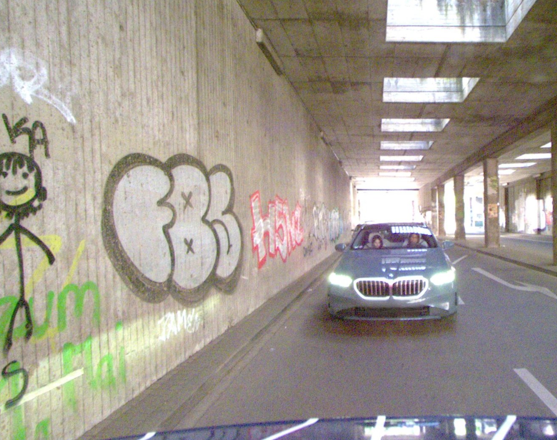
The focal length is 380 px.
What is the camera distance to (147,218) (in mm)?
4007

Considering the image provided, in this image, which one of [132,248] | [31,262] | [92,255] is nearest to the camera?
[31,262]

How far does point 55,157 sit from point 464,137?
14.3 metres

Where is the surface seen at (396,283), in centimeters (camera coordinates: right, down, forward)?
(156, 84, 484)

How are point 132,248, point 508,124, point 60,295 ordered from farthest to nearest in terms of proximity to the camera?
1. point 508,124
2. point 132,248
3. point 60,295

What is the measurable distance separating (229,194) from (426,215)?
114ft

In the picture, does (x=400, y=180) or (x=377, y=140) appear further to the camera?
(x=400, y=180)

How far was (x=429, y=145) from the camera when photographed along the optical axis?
17080 mm

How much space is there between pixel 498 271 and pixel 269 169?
24.2 ft

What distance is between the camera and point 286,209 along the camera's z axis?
9219 millimetres

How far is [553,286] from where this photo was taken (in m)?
7.46

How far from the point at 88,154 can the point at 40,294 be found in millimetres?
1056

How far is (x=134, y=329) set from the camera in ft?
12.3

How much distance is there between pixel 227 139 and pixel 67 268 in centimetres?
325

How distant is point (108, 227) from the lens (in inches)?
138

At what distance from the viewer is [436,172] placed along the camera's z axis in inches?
1005

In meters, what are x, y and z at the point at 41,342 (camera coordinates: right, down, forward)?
(-1.41, 0.77, 2.90)

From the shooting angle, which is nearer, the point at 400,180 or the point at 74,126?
the point at 74,126

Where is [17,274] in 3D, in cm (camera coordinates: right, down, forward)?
(-146, 32, 277)

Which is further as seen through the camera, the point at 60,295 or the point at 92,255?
the point at 92,255

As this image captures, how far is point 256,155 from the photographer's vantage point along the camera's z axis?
23.5 ft

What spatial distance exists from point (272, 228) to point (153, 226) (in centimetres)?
404

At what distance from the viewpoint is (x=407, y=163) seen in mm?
21271
